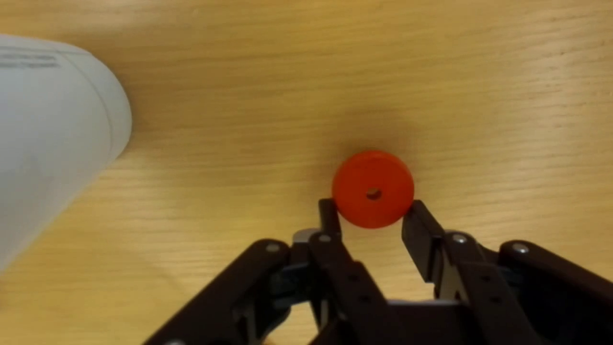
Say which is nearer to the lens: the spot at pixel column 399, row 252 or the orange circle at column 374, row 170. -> The orange circle at column 374, row 170.
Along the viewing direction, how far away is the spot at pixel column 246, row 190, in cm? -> 17.9 cm.
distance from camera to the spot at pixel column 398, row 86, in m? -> 0.158 m.
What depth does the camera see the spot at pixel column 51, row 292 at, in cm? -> 20.5 cm.
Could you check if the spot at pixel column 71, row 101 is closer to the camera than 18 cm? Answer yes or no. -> Yes.
